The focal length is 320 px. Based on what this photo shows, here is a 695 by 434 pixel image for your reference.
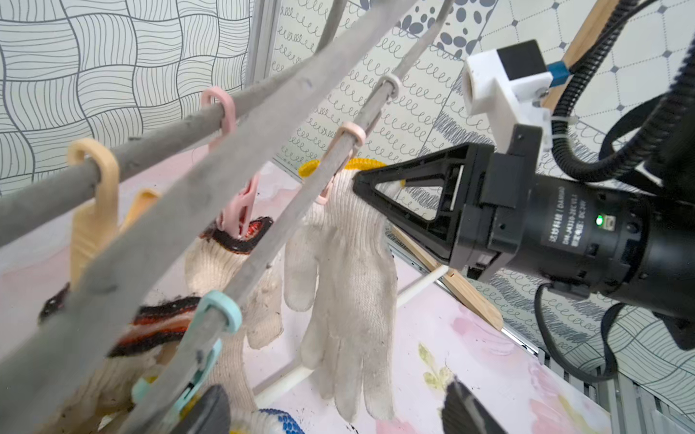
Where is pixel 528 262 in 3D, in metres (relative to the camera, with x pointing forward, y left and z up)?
(0.180, -0.098, -0.023)

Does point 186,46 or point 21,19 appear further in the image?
point 186,46

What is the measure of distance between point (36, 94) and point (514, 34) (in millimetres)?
555

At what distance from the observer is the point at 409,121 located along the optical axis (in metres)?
0.513

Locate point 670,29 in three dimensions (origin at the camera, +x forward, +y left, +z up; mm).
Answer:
(335, -319, 174)

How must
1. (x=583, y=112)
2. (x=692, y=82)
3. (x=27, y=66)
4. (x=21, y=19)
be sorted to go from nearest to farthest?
(x=692, y=82) < (x=21, y=19) < (x=27, y=66) < (x=583, y=112)

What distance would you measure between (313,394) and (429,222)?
0.751ft

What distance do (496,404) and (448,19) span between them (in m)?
0.456

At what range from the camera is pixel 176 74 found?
48.4 centimetres

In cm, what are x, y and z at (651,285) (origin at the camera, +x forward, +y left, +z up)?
(16.3, -14.7, -3.1)

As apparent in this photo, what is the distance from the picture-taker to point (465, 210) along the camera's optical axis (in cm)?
16.6

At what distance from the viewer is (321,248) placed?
25.4 cm

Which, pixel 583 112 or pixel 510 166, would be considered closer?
pixel 510 166

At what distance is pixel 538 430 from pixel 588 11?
0.443 metres

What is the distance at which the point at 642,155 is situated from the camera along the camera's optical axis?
15.5 cm

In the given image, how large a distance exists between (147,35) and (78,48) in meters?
0.085

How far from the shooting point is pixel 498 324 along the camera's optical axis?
48.8cm

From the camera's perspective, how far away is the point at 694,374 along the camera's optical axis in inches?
17.84

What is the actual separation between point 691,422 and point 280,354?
1.941 feet

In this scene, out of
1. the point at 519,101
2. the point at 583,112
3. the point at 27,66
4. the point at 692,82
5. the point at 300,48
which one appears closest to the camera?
the point at 692,82

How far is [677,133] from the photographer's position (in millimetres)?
153

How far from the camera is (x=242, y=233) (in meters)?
0.176
